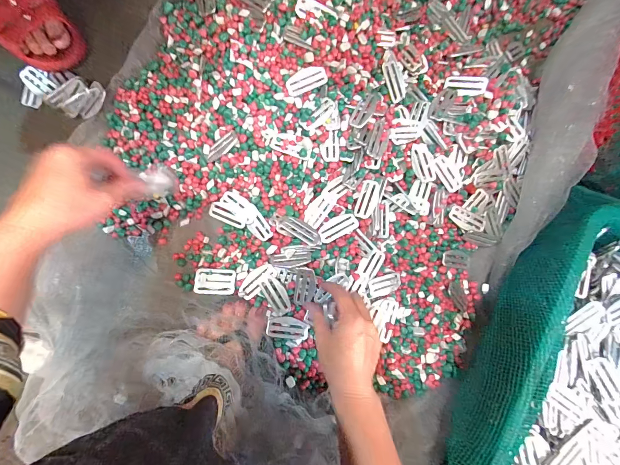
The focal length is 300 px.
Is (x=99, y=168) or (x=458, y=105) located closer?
(x=99, y=168)

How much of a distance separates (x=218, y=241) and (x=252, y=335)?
14.8 cm

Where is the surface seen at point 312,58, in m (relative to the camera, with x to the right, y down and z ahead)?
(0.003, -0.248, 0.425)

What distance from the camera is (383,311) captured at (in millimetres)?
427

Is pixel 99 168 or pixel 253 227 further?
pixel 253 227

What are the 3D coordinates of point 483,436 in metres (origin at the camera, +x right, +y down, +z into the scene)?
(0.214, 0.252, 0.368)

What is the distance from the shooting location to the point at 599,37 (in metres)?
0.418

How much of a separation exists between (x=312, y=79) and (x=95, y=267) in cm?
41.0

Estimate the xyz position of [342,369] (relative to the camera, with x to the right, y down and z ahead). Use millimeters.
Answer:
(35, 145, 317)

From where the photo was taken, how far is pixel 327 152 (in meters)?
0.449

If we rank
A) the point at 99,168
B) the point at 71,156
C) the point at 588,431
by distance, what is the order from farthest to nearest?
the point at 588,431
the point at 99,168
the point at 71,156

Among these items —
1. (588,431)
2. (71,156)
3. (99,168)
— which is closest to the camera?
(71,156)

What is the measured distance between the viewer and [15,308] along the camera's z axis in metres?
0.243

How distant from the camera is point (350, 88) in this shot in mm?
437

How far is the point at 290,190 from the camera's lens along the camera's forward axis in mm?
450

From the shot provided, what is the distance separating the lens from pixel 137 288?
1.404 ft

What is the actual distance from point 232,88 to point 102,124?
0.199m

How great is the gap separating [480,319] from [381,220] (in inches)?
8.55

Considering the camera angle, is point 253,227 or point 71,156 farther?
point 253,227

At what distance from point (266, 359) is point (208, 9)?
508mm

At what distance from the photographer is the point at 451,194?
18.91 inches

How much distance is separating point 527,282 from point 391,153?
26.8cm

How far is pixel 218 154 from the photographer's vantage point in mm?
439
